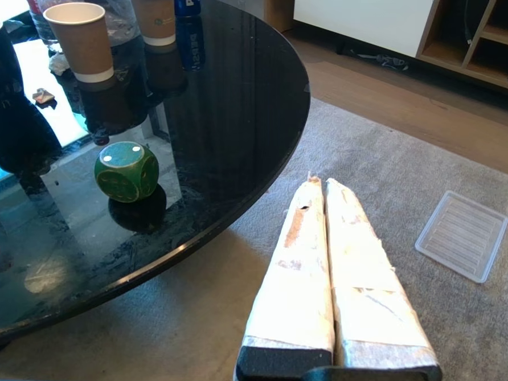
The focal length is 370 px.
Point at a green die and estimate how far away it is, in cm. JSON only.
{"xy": [126, 166], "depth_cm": 38.3}
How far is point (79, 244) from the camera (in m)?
0.374
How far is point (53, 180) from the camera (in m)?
0.437
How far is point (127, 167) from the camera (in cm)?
38.3
